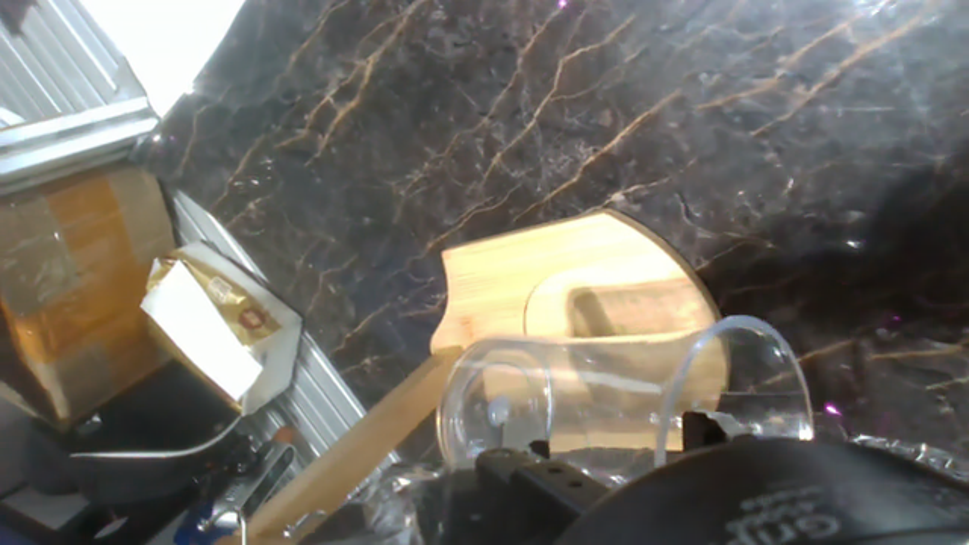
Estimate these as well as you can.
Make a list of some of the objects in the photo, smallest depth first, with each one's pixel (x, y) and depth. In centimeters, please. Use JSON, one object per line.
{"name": "wooden stick", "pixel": [324, 485], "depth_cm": 34.8}
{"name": "wooden cutting board", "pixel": [606, 273], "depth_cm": 38.3}
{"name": "cardboard box", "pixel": [77, 252], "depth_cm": 51.5}
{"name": "cardboard box", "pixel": [200, 306], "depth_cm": 52.8}

